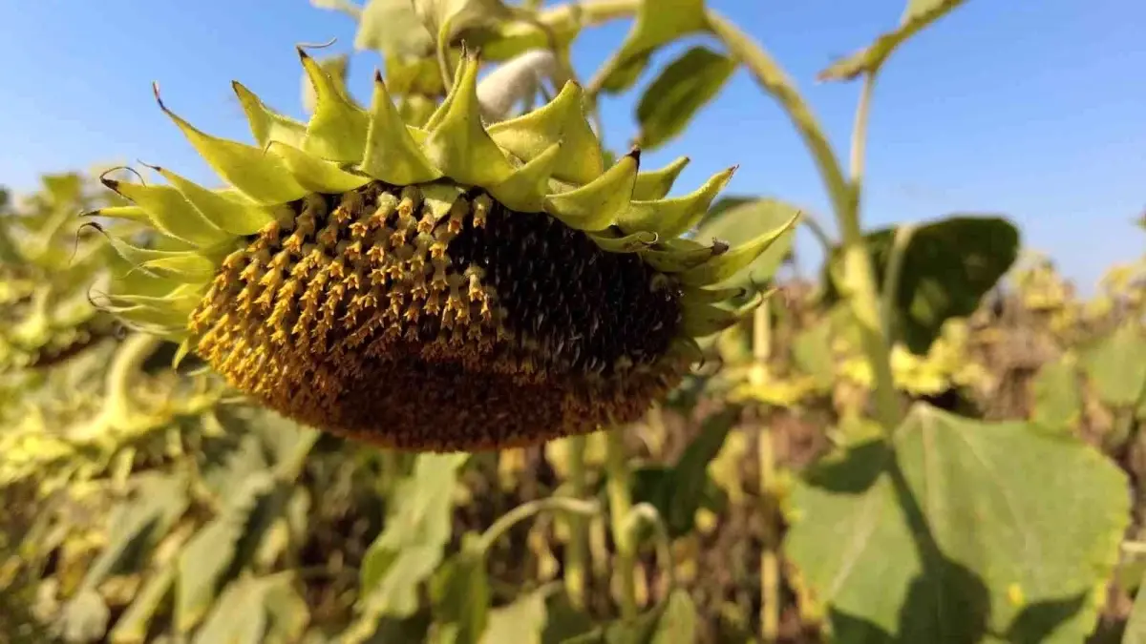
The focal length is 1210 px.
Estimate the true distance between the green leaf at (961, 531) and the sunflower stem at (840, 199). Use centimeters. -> 16.7 centimeters.
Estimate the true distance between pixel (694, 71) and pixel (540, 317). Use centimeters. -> 24.7 centimeters.
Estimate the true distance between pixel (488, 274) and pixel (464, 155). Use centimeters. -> 4.3 centimeters.
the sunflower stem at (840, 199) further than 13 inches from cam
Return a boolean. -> True
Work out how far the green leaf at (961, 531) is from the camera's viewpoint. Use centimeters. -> 52.8 centimeters.
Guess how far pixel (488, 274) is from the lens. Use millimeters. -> 412 millimeters.
